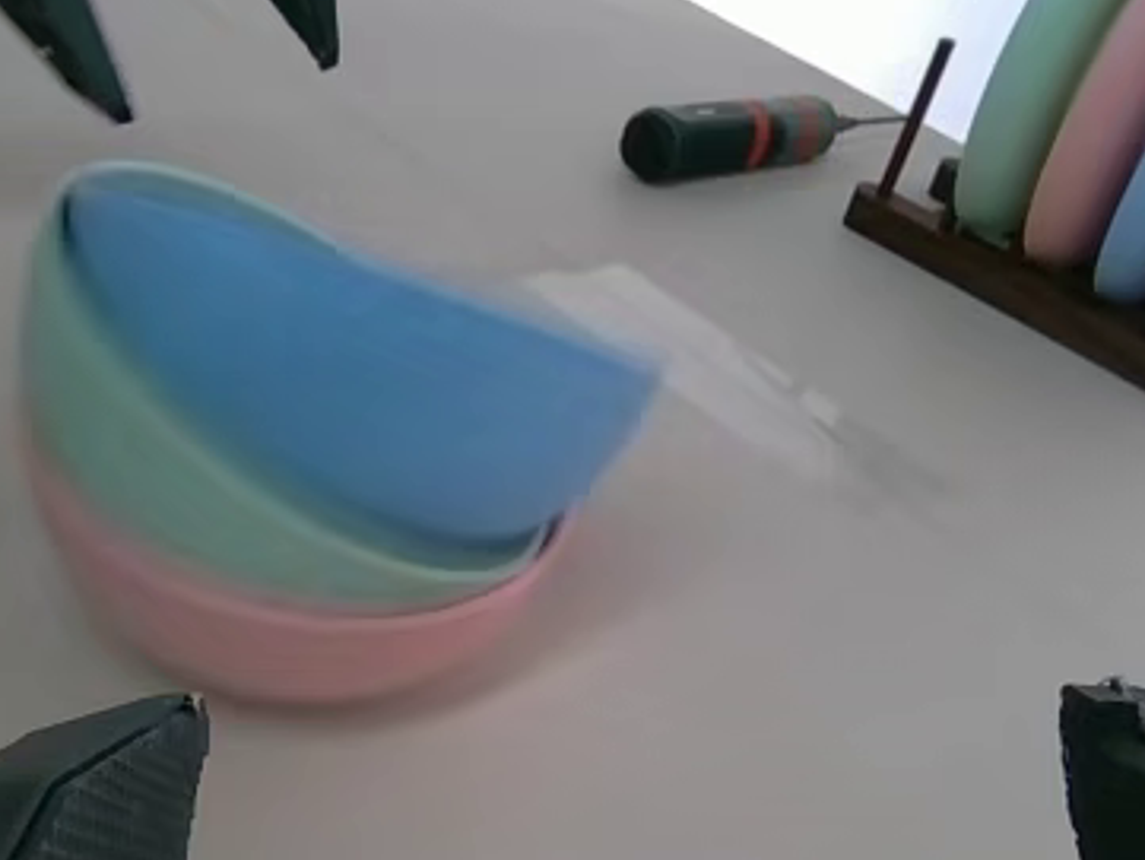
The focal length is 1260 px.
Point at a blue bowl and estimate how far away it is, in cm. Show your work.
Position in the image: (347, 376)
Edges: (77, 265), (597, 476)
Apparent size = √((597 - 77)² + (476 - 265)²) = 561 px
True size ≈ 11.9 cm
Distance from the camera = focal length × true size / apparent size = 1260 × 11.9 / 561 = 26.7 cm
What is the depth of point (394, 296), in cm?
24.3
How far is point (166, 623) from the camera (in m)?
0.278
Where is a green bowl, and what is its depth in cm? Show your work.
Position in the image: (157, 455)
Edges: (23, 323), (448, 605)
Apparent size = √((448 - 23)² + (605 - 323)²) = 510 px
True size ≈ 10.9 cm
Distance from the camera = focal length × true size / apparent size = 1260 × 10.9 / 510 = 26.9 cm
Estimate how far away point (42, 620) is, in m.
0.312
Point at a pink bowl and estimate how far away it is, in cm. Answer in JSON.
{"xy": [290, 645], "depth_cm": 27.9}
